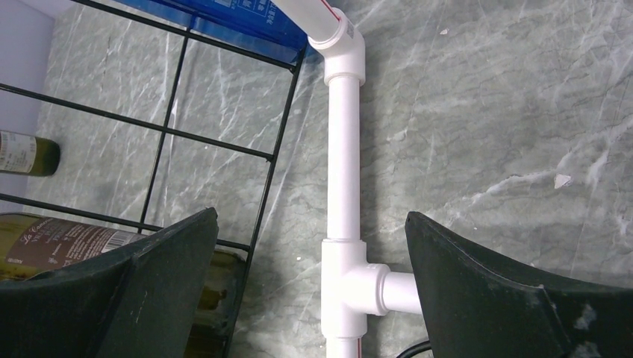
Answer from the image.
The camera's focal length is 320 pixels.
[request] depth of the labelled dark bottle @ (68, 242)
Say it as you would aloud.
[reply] Twenty-four centimetres
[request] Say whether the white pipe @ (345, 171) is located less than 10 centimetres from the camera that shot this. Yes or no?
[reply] No
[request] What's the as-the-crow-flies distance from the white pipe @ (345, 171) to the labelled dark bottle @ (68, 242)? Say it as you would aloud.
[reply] Twenty-one centimetres
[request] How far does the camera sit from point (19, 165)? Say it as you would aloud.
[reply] Fifty-five centimetres
